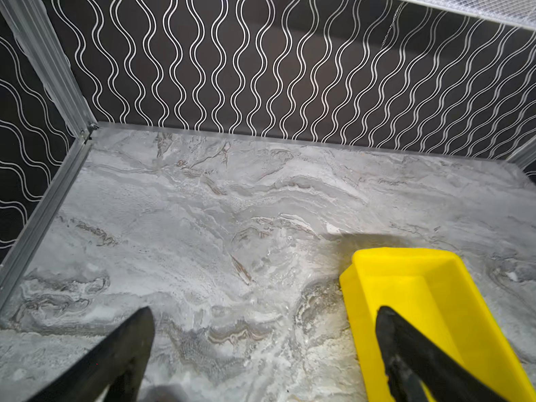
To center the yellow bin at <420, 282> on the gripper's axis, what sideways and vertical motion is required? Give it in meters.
0.266 meters right; 0.216 meters down
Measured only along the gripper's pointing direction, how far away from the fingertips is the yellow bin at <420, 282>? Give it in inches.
Roughly 8.7 inches
